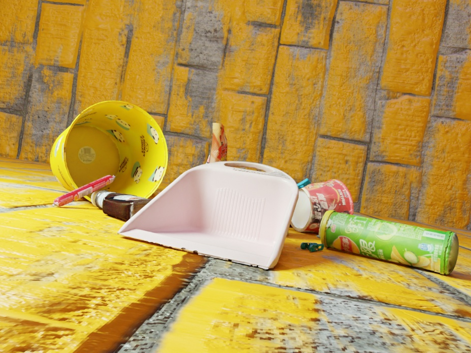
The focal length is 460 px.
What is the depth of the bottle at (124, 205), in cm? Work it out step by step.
Edges: (91, 194), (144, 206)
Real size parallel to the image plane ≈ 10.1 cm
Size in the image = sqrt((144 - 91)^2 + (206 - 194)^2) = 54 px
Depth = focal length * real size / size in the image = 460 * 10.1 / 54 = 86.0 cm
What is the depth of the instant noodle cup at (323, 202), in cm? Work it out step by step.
Edges: (293, 212), (353, 212)
Real size parallel to the image plane ≈ 14.4 cm
Size in the image = 353 - 293 = 60 px
Depth = focal length * real size / size in the image = 460 * 14.4 / 60 = 110.4 cm
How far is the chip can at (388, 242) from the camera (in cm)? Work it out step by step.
Edges: (319, 228), (457, 255)
Real size parallel to the image plane ≈ 24.5 cm
Size in the image = sqrt((457 - 319)^2 + (255 - 228)^2) = 141 px
Depth = focal length * real size / size in the image = 460 * 24.5 / 141 = 79.9 cm
